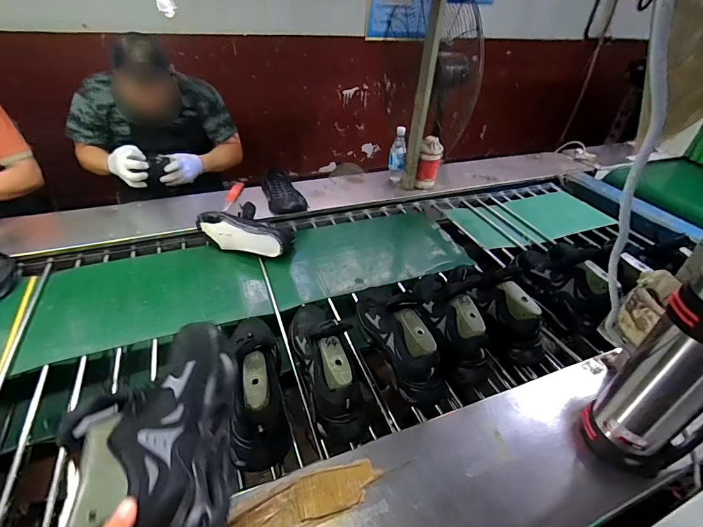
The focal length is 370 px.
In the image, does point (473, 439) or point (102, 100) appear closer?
point (473, 439)

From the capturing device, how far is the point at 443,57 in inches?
64.41

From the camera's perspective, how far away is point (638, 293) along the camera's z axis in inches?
28.26

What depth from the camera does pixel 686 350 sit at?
1.675 ft

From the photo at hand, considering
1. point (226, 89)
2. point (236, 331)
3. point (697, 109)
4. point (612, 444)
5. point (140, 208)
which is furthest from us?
point (226, 89)

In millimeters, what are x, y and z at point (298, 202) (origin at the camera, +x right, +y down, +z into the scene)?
(-185, -214, 1303)

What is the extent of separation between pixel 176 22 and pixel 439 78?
59.20 inches

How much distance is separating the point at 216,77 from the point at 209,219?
1567mm

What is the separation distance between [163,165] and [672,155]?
107.69 inches

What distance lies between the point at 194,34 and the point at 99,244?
155.1cm

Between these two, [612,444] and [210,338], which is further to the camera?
[612,444]

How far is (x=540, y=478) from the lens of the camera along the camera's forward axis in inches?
25.47

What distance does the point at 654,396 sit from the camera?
57.2 cm

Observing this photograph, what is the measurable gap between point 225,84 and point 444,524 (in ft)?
8.094

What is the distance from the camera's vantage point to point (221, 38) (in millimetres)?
2160

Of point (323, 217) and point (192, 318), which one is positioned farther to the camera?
point (323, 217)

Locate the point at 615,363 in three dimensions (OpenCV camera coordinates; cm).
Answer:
(58.6, 22.2, 82.3)

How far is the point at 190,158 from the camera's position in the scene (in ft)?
4.529

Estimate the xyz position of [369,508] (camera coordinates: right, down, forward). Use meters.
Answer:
(0.027, 0.378, 0.575)

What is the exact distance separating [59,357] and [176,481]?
60.7 cm

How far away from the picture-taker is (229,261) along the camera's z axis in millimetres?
1123

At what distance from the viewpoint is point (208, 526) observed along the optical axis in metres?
0.393

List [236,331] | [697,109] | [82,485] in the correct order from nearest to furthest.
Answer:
[697,109] → [82,485] → [236,331]
